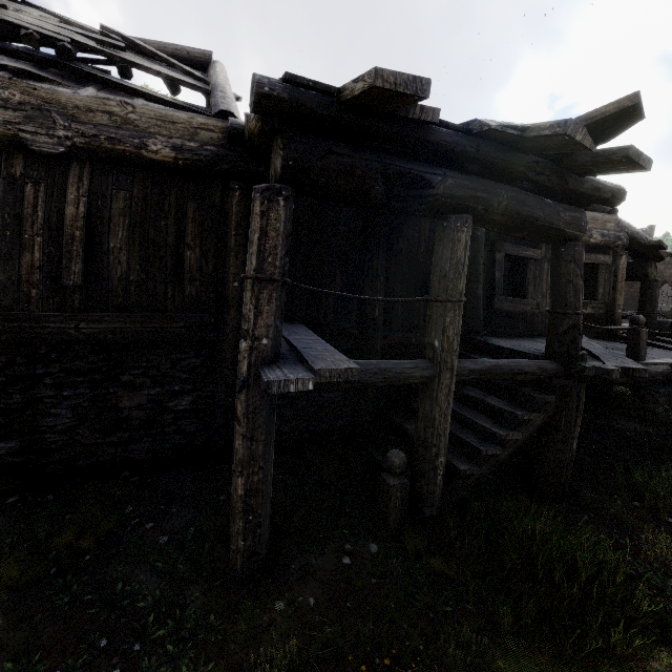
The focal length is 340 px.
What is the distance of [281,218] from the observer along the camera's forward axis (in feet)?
10.8

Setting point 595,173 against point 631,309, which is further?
point 631,309

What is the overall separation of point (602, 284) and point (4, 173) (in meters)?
11.7

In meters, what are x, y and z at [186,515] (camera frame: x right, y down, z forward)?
(-1.97, 2.35, 4.42)

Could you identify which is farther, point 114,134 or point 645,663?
point 114,134

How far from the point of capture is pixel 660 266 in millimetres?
33594

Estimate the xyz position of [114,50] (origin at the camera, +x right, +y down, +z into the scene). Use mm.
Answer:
(-3993, -5150, 6070)

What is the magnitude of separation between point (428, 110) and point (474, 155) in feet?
2.92

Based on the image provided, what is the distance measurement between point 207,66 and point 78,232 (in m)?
6.58

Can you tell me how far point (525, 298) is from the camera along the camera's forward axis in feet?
25.2

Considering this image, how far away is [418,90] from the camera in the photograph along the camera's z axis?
2590 millimetres

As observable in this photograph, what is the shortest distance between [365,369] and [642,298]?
413 inches

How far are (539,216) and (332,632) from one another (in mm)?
5305

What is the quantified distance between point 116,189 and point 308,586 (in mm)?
5533

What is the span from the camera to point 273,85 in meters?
2.92

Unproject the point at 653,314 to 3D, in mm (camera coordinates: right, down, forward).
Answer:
(9084, -616, 9609)

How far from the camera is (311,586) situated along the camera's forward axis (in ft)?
11.7

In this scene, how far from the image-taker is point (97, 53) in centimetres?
533

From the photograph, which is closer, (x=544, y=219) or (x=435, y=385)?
(x=435, y=385)

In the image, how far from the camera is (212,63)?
807cm

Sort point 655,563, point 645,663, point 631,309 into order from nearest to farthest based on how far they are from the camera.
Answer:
point 645,663, point 655,563, point 631,309

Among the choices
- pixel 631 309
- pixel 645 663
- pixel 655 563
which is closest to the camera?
pixel 645 663

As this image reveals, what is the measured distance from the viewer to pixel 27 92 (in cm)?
419
